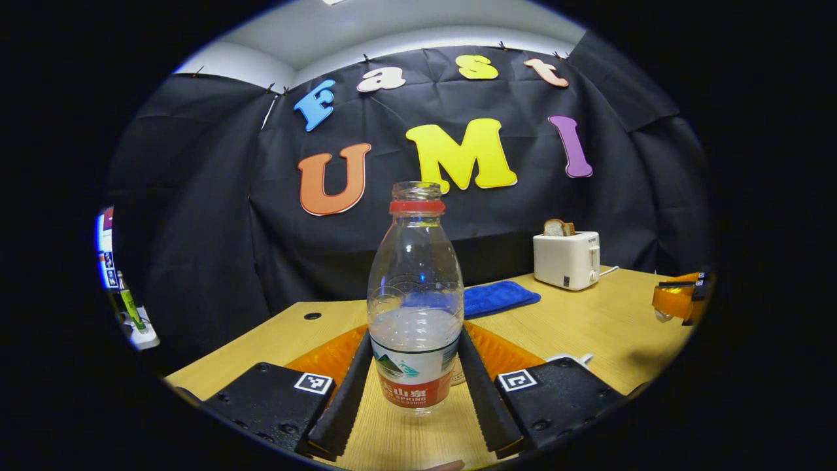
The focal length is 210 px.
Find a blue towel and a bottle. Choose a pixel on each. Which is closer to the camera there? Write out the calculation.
Blue towel: at (492, 298), depth ≈ 43.4 cm
Bottle: at (414, 295), depth ≈ 9.6 cm
Comparison: 9.6 < 43.4
Answer: bottle
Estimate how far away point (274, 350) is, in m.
0.28
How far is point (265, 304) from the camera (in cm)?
60.4
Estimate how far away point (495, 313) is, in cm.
39.4
